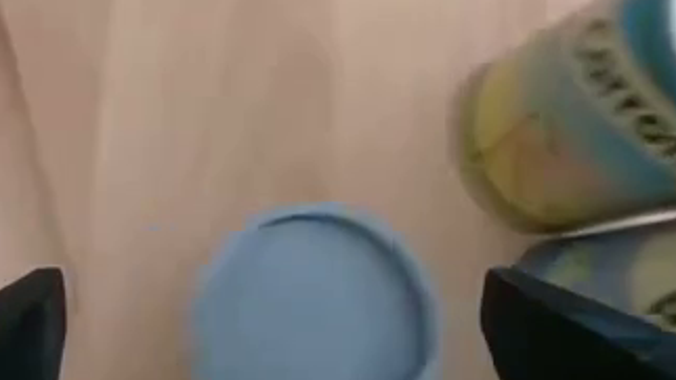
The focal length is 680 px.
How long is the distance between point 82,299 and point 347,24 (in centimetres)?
13.5

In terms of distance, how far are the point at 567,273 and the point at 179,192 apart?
0.402 ft

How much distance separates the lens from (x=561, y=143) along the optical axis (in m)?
0.210

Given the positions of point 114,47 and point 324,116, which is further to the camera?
point 324,116

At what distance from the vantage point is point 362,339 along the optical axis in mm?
178

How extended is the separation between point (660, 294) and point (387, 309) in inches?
2.61

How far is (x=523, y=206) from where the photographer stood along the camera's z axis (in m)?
0.241

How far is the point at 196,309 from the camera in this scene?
0.525 ft

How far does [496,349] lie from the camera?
11.0 centimetres

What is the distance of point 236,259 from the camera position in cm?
16.7

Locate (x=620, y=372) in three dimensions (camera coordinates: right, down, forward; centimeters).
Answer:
(3.1, 2.1, 8.4)

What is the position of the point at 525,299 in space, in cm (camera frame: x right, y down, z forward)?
(2.6, 1.5, 10.1)

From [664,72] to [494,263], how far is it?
0.338 ft

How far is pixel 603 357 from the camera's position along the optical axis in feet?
0.282

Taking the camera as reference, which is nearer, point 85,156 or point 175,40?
point 175,40

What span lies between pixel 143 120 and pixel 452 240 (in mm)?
117

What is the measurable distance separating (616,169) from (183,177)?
12.7 cm

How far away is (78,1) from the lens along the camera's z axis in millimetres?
364

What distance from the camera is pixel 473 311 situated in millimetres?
250

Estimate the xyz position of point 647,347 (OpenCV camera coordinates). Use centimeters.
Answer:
(3.4, 1.8, 8.4)

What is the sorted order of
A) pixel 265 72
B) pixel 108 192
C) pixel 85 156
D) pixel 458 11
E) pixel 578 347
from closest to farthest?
pixel 578 347
pixel 108 192
pixel 265 72
pixel 458 11
pixel 85 156

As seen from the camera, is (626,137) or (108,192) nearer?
(626,137)

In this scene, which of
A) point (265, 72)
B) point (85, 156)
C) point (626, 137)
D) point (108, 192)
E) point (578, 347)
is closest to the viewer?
point (578, 347)
